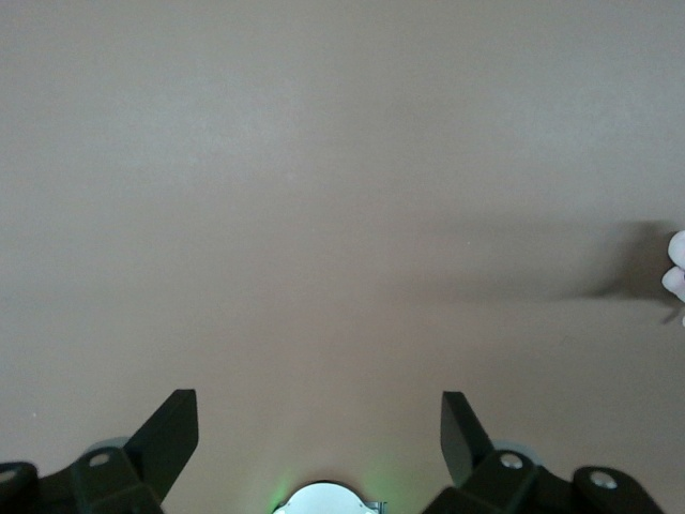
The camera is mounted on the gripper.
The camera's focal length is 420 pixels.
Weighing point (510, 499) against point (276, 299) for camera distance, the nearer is point (510, 499).
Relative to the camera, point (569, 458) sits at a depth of 665 millimeters.
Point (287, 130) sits 573 millimeters from the camera.
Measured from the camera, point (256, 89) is 563 millimeters away.
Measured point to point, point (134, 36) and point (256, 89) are 177 millimeters apart.
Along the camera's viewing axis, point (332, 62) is 552 millimeters out.
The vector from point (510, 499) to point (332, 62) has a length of 563 millimeters.
